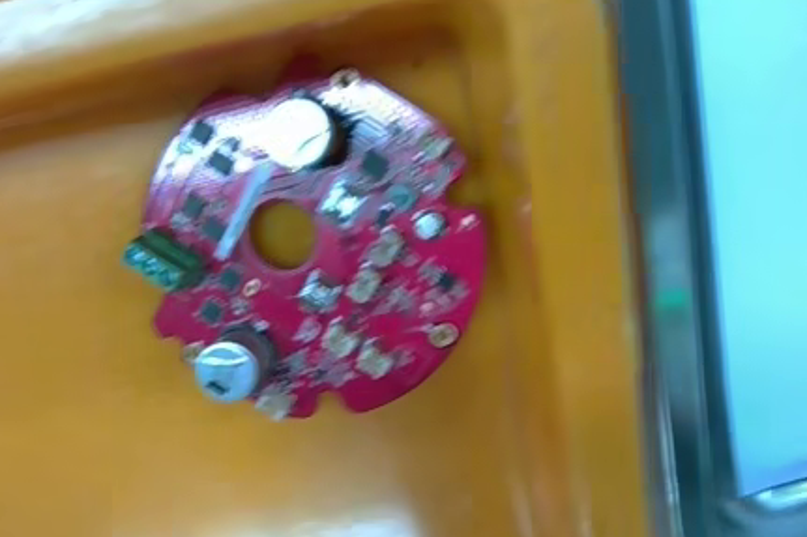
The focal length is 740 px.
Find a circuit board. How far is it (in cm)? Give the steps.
Location: (390, 277)
Opposite edges: (255, 405), (372, 80)
Span in pixels = sqrt((372 - 255)^2 + (405 - 80)^2) = 345 px
Real span ≈ 9.0 cm
Distance from the camera = focal length * real span / span in pixels = 740 * 9.0 / 345 = 19.3 cm
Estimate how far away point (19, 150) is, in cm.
19.0
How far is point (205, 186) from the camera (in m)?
0.192
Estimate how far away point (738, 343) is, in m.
0.217
